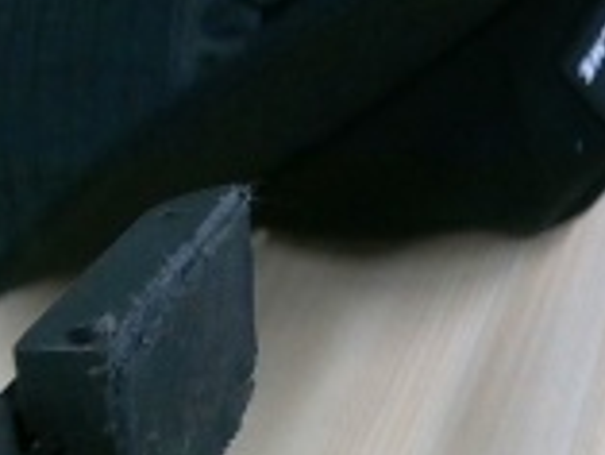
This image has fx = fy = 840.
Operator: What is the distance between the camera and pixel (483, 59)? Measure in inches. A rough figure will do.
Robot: 7
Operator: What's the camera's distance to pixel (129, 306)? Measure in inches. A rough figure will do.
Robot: 3
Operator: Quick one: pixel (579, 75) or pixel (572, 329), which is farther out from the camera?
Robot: pixel (572, 329)
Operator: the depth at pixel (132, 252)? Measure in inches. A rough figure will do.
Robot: 3
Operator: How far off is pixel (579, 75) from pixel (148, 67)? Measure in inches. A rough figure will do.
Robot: 5
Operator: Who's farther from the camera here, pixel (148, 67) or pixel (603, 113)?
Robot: pixel (148, 67)
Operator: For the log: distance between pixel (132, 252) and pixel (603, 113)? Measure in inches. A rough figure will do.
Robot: 6
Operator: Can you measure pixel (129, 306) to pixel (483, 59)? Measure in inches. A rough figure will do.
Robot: 5
